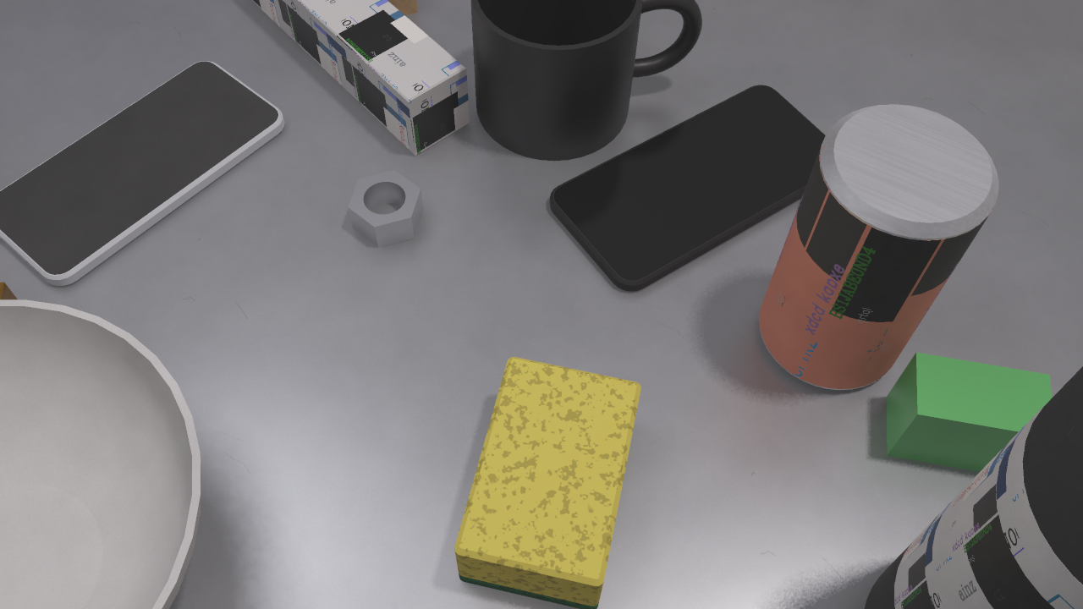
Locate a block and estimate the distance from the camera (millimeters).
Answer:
(959,410), 401 millimeters

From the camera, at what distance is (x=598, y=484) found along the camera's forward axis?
0.386 meters

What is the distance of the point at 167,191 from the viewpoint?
1.631 feet

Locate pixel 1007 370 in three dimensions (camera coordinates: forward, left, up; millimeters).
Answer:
(412, -195, -28)

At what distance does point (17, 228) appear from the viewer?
48.3 centimetres

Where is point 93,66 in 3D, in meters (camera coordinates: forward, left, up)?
(0.556, 0.253, 0.135)

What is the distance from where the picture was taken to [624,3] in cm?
50.9

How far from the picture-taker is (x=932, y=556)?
0.326 metres

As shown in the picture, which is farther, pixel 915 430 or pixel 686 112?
pixel 686 112

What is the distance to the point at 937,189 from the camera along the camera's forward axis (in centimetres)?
35.8

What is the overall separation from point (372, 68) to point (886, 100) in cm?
28.4

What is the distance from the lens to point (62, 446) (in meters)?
0.419

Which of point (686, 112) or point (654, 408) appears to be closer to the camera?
point (654, 408)

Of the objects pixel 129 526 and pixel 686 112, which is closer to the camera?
pixel 129 526

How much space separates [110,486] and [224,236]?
0.454 ft

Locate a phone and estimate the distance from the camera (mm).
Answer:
[133, 171], 504 mm

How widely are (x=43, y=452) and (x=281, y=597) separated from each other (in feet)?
0.405

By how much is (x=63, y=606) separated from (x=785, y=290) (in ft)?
1.051

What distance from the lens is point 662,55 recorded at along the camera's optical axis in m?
0.532
